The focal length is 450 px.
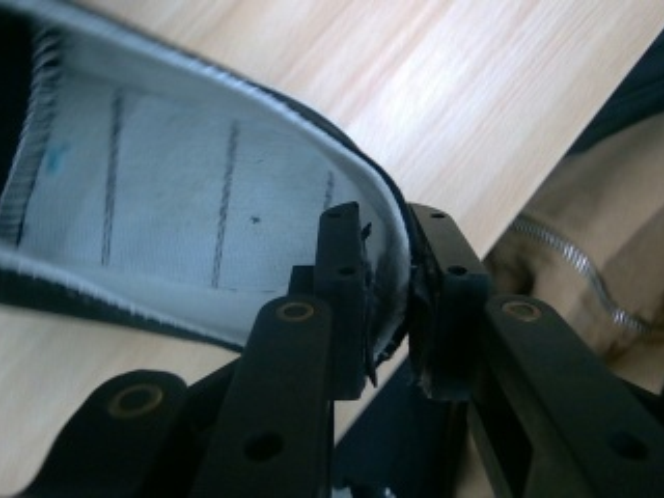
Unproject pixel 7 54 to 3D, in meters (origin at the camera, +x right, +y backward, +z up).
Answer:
(-0.075, -0.106, 0.045)

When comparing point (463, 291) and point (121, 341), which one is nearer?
point (463, 291)

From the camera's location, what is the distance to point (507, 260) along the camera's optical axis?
20.4 centimetres

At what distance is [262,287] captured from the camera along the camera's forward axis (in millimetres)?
151

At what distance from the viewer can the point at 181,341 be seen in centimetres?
16.1

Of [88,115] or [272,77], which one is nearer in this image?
[88,115]

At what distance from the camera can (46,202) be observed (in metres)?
0.120

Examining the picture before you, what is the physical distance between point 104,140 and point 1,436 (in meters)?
0.106

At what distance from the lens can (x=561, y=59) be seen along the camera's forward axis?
184 millimetres

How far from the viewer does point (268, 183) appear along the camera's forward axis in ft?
0.449

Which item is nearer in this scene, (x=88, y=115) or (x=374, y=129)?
(x=88, y=115)

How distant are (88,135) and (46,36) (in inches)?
0.92

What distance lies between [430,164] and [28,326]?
0.150 m

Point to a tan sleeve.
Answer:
[656,239]

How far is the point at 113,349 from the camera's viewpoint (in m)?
0.154

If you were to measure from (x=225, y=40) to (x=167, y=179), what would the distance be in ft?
0.169

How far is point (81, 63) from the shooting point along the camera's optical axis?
0.109 meters

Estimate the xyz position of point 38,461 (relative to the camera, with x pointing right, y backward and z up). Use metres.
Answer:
(-0.099, -0.154, -0.072)
